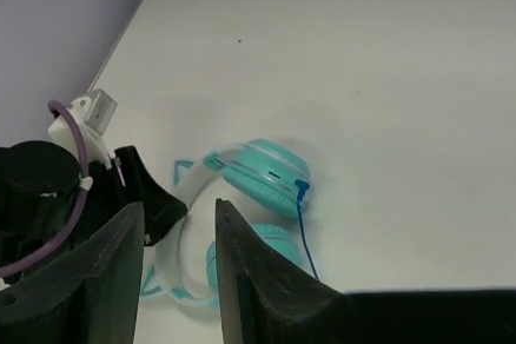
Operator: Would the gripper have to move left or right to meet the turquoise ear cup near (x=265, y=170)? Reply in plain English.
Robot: Relative to the gripper, the turquoise ear cup near (x=265, y=170) is on the right.
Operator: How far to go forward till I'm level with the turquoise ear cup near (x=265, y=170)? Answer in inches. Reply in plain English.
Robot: The approach-axis offset between the TCP and the turquoise ear cup near (x=265, y=170) is 6.7 inches.
